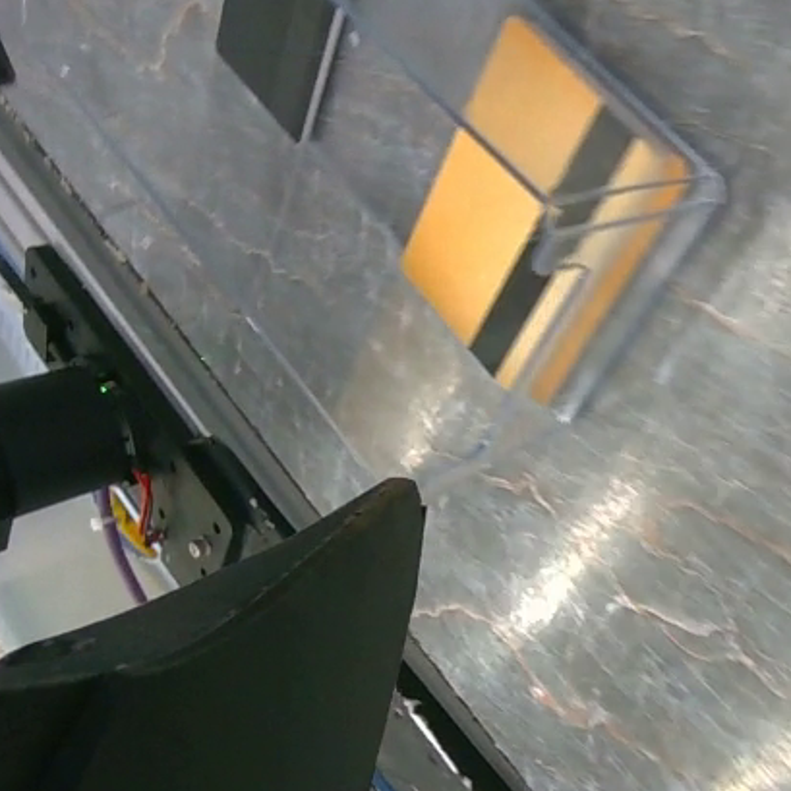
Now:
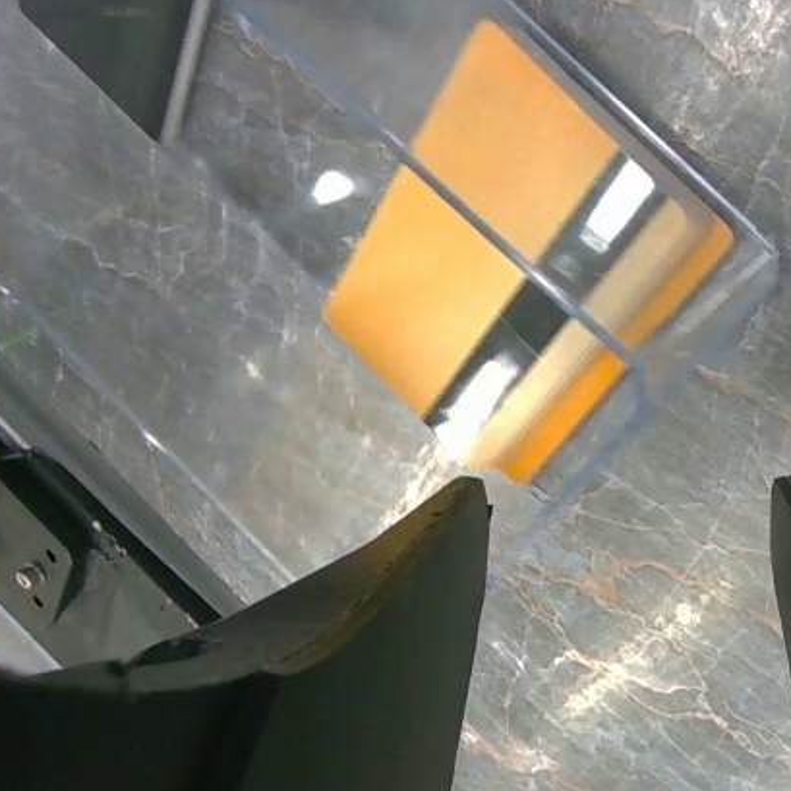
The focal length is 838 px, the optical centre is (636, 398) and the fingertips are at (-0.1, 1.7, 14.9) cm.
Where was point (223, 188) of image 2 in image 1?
[364, 198]
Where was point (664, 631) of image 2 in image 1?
[698, 571]
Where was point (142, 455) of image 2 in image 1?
[291, 434]
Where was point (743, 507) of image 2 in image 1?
[756, 441]
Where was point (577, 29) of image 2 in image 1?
[618, 42]
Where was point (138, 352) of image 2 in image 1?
[294, 343]
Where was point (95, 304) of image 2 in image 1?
[267, 305]
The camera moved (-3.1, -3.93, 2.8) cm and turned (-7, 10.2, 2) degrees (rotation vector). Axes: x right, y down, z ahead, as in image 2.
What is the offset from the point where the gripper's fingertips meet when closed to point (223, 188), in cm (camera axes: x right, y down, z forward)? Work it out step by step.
Same point in image 1: (364, 198)
Lens distortion: small
Corrected for the turn = (364, 198) rotated by (7, -10.2, -2) degrees = (162, 78)
Disparity in y = 78 - 188 = -110 px
Pixels from centre = 78 - 398 = -320 px
Depth = (focal length * move down - pixels from centre * move ahead) / disparity = (838 * (-3.93) - (-320) * 2.8) / (-110) = (-3293.34 - (-896)) / (-110) = -2397.34 / (-110) = 21.8 cm
Right of the camera = (x - centre x) * depth / focal length = (223 - 636) * 21.8 / 838 = -10.7 cm
Down from the camera = (y - centre y) * depth / focal length = (188 - 398) * 21.8 / 838 = -5.5 cm
Offset = (right, down, depth) - fingertips = (-10.7, -5.5, 21.8) - (-0.1, 1.7, 14.9) = (-10.6, -7.2, 6.9) cm
Between the fingers? no
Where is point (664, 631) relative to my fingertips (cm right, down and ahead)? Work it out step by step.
Same point in image 1: (698, 571)
Lens distortion: small
Corrected for the turn = (698, 571) rotated by (7, -10.2, -2) degrees = (553, 467)
Disparity in y = 467 - 631 = -164 px
Pixels from centre = 467 - 398 = 69 px
Depth = (focal length * move down - pixels from centre * move ahead) / disparity = (838 * (-3.93) - 69 * 2.8) / (-164) = (-3293.34 - 193.2) / (-164) = -3486.54 / (-164) = 21.3 cm
Right of the camera = (x - centre x) * depth / focal length = (664 - 636) * 21.3 / 838 = 0.7 cm
Down from the camera = (y - centre y) * depth / focal length = (631 - 398) * 21.3 / 838 = 5.9 cm
Offset = (right, down, depth) - fingertips = (0.7, 5.9, 21.3) - (-0.1, 1.7, 14.9) = (0.8, 4.2, 6.4) cm
Between the fingers? no
